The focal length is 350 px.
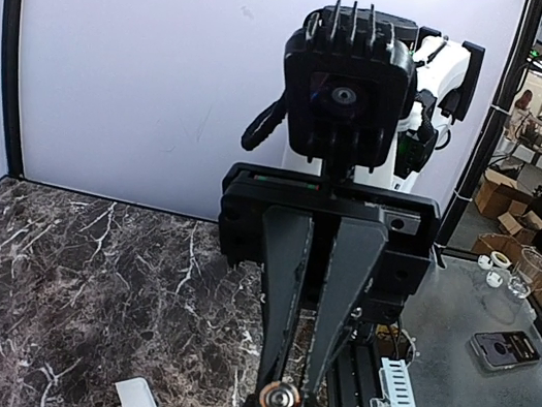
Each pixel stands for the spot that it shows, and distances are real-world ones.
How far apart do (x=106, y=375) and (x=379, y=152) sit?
0.398m

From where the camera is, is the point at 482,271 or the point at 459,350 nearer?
the point at 459,350

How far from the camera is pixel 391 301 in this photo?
0.162 m

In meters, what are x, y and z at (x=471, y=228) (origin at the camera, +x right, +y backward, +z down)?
(1.770, -2.786, 0.208)

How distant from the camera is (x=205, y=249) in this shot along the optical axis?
1.982ft

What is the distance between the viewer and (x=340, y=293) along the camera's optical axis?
0.392 feet

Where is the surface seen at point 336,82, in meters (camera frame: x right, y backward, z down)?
(0.018, -0.095, -0.034)

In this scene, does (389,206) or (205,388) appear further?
(205,388)

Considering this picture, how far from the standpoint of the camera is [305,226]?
13.6 centimetres

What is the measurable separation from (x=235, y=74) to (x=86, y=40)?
32.1cm

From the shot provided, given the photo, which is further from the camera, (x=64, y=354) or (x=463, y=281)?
(x=463, y=281)

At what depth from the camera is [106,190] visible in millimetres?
748

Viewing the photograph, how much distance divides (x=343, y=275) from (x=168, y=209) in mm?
679

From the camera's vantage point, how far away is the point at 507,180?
3.233 metres

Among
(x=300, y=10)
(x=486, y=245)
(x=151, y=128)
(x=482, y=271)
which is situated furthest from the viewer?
(x=486, y=245)

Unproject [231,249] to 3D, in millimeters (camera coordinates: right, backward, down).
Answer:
(-21, -185, 24)

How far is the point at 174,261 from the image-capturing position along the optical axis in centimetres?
55.8

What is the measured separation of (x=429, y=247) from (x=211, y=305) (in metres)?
0.403

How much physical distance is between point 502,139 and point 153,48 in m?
0.713

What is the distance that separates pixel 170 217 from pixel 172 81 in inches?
10.29

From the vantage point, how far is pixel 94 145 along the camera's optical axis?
700 mm

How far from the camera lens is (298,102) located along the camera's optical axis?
4.16 inches

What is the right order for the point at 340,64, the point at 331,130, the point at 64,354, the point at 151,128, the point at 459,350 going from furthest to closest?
the point at 151,128 → the point at 459,350 → the point at 64,354 → the point at 331,130 → the point at 340,64
